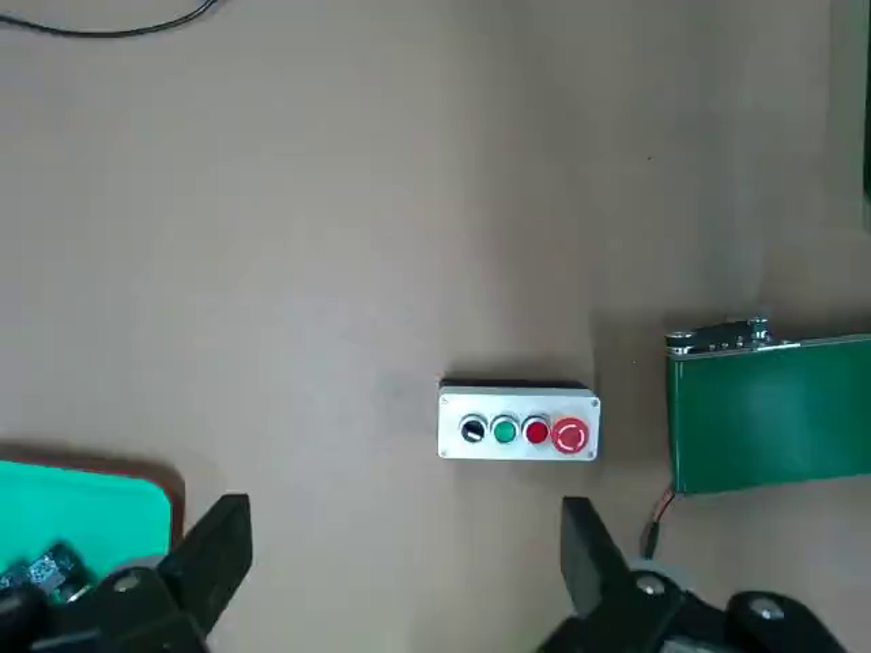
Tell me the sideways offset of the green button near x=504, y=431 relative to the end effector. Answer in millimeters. 71 mm right.
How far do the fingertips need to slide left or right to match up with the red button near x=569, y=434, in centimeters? 13.7 cm right, more or less.
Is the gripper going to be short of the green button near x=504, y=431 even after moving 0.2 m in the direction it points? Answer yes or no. Yes.
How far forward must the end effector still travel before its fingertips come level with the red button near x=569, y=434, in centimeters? Around 37.6 cm forward.
